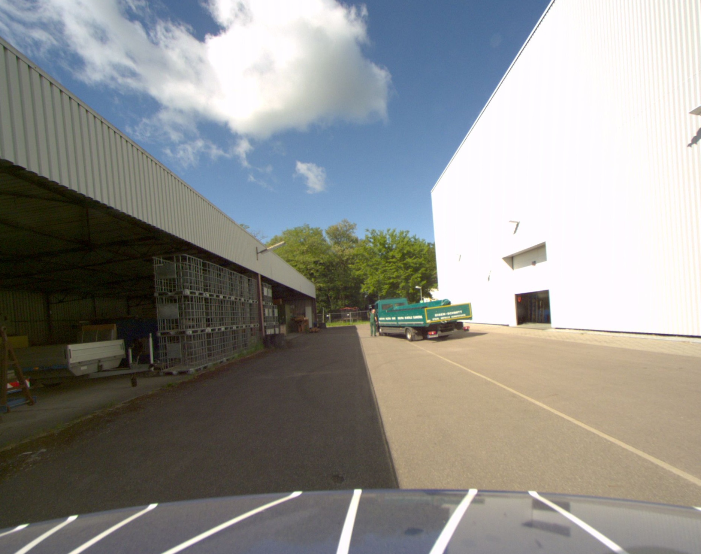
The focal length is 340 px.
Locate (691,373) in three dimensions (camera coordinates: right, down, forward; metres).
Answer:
(6.83, 1.93, 6.47)

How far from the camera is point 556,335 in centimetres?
1479

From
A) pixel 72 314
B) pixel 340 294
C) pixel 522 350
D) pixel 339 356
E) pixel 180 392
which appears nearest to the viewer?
pixel 180 392

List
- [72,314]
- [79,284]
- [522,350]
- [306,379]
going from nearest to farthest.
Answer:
[306,379] < [522,350] < [79,284] < [72,314]

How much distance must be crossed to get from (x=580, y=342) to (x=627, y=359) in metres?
3.91

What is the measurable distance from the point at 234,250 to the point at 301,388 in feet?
26.9

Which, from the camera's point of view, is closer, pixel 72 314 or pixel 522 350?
pixel 522 350

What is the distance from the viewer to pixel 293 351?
1606 centimetres

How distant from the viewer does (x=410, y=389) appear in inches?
283

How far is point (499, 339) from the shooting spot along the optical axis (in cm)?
1587

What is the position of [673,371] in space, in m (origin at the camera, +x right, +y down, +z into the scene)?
(6.80, 1.97, 6.82)

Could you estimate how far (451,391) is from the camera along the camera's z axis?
6.89 meters

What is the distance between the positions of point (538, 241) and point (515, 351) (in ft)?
26.5

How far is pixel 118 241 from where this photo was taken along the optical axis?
1438cm

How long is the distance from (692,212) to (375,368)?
32.4ft

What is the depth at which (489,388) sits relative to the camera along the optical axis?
6.86 metres

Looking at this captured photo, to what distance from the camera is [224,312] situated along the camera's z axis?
1333cm

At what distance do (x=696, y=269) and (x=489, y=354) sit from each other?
5.99m

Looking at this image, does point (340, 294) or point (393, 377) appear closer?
point (393, 377)

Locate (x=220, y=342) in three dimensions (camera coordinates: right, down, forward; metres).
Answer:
(-5.03, 2.58, 13.12)

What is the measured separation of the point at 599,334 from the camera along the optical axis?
13227mm

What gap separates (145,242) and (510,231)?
1888 cm
